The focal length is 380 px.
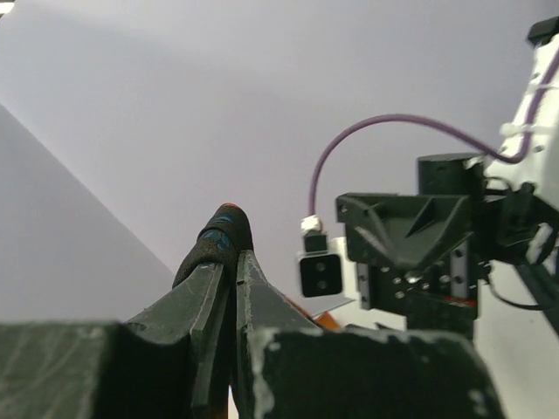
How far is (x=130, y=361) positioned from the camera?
0.040 meters

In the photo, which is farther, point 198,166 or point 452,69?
point 198,166

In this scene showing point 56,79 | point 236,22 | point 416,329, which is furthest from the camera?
point 56,79

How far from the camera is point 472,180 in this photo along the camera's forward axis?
340 mm

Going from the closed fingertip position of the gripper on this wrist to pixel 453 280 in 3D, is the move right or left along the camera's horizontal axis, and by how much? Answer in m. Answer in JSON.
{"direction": "right", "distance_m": 0.145}

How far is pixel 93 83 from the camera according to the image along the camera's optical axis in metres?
0.763

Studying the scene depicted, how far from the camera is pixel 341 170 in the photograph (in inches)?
31.76

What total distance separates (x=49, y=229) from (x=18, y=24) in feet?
1.368

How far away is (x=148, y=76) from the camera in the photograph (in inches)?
29.42

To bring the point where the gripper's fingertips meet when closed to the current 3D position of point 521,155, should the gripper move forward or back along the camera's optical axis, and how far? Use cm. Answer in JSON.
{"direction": "forward", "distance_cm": 24.1}

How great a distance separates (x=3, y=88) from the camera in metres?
0.783

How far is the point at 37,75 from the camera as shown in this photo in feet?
2.499

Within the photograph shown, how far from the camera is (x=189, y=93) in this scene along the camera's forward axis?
2.485ft

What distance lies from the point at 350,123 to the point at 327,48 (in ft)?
0.481

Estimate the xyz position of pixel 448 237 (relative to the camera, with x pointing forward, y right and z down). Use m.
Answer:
(0.240, 0.103, 0.017)

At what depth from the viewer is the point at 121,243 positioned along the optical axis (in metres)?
0.891

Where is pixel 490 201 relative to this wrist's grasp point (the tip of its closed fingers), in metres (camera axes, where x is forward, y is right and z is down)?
(0.213, 0.210, -0.026)

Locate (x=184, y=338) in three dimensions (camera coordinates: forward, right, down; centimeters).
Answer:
(6.1, -1.6, 2.1)

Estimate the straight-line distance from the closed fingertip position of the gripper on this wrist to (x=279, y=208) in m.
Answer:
0.717

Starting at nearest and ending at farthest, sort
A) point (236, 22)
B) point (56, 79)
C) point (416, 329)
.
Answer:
point (416, 329) → point (236, 22) → point (56, 79)

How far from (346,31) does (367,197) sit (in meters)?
0.488

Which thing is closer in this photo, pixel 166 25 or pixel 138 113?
pixel 166 25

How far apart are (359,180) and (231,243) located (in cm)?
70.5

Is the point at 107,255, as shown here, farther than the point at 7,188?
Yes

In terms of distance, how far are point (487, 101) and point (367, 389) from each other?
80.1 centimetres

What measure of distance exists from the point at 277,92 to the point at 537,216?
0.503 meters

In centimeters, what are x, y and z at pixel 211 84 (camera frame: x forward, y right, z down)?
(74.5, -13.5, -24.9)
